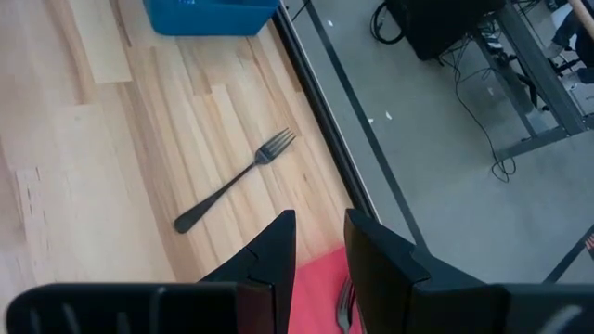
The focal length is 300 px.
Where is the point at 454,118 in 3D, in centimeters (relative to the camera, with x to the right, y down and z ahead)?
(119.8, -37.9, 224.3)

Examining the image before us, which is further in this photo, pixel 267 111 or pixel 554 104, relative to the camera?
pixel 554 104

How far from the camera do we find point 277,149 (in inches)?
17.44

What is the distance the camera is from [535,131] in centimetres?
243.8

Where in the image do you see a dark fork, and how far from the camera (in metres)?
(237, 180), 0.397 metres

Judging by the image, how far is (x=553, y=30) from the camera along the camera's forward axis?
2.66 metres

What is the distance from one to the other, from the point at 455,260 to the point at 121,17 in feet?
6.31

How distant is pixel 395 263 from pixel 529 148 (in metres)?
2.78

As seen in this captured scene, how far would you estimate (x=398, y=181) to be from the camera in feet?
5.73

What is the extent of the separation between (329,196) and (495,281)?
1.92 metres

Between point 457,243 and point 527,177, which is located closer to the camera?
point 457,243

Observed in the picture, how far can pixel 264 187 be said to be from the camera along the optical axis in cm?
41.4

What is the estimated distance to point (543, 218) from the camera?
233.5cm

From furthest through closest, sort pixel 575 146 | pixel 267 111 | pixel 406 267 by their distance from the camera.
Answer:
1. pixel 575 146
2. pixel 267 111
3. pixel 406 267

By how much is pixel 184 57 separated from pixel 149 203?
0.706 ft

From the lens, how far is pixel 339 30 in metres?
1.98

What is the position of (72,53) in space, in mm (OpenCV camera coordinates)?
(-265, -138, 357)

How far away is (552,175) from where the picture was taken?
2643 mm
